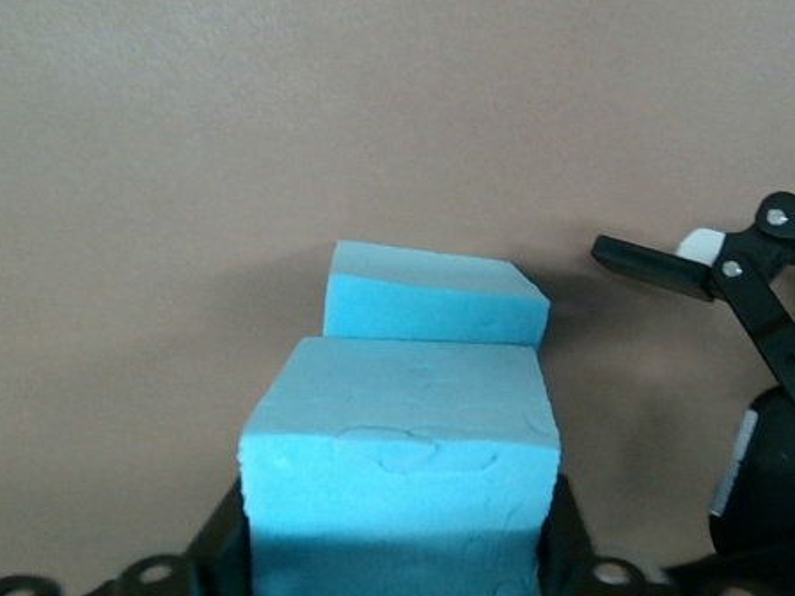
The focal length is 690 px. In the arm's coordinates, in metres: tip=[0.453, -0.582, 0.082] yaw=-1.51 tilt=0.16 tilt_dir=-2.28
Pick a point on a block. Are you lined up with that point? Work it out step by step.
Block: at (389, 293)
Spot straight below the gripper: (404, 507)
Gap right in the picture ≈ 0.000 m
Gap up in the picture ≈ 0.046 m
Picture right, in the arm's axes = (cos(yaw), sin(yaw)) = (cos(-1.51), sin(-1.51)) = (0.061, -0.998)
Picture up, in the arm's axes = (-sin(yaw), cos(yaw)) = (0.998, 0.061)
Move = gap right × picture right + gap up × picture up = 0.000 × (0.061, -0.998) + 0.046 × (0.998, 0.061) = (0.046, 0.003) m
Target = tip + move = (0.453, -0.582) + (0.046, 0.003) = (0.499, -0.579) m
Length of the move = √(0.046² + 0.003²) = 0.046 m
Lined up (within 0.02 m)? 0.046 ≥ 0.02, so no
